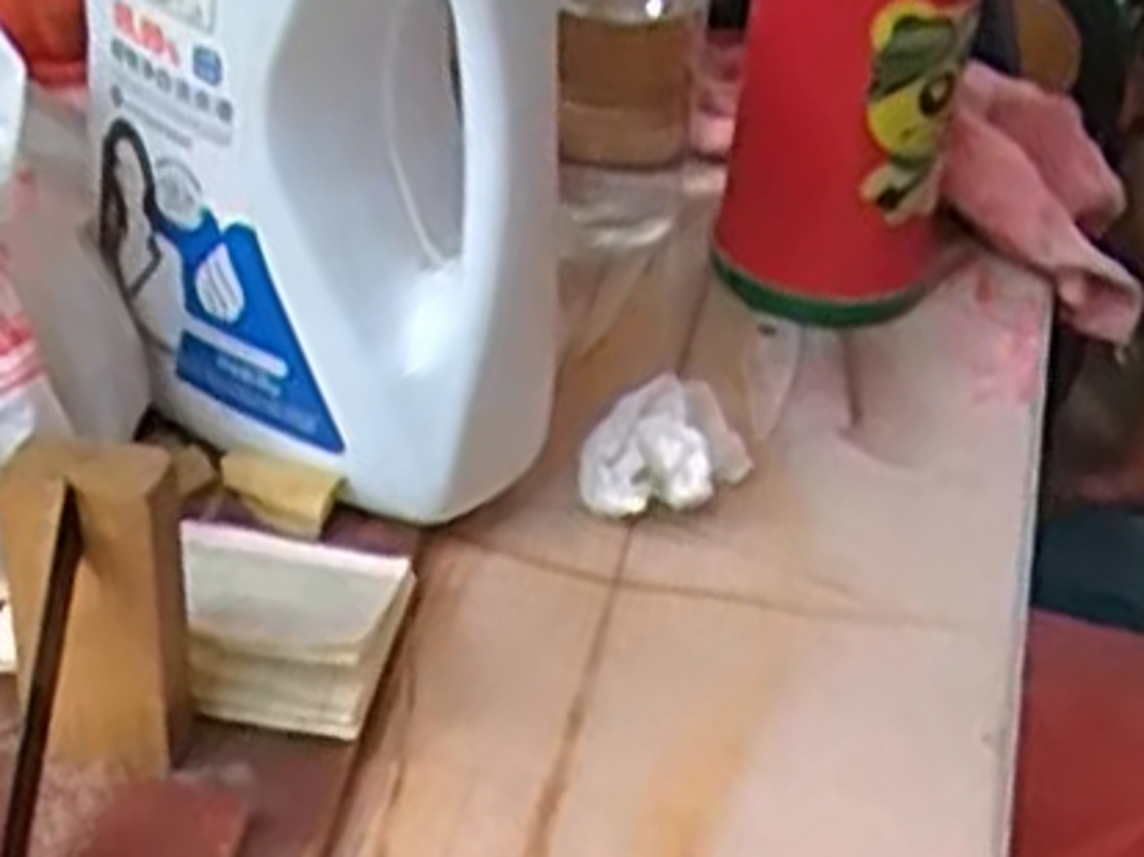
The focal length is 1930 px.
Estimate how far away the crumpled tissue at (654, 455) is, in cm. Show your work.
Endpoints: (581, 503), (725, 414)
True span ≈ 5.3 cm
Apparent span = sqrt((725 - 581)^2 + (503 - 414)^2) = 169 px
Distance = focal length * true span / apparent span = 1930 * 5.3 / 169 = 60.5 cm
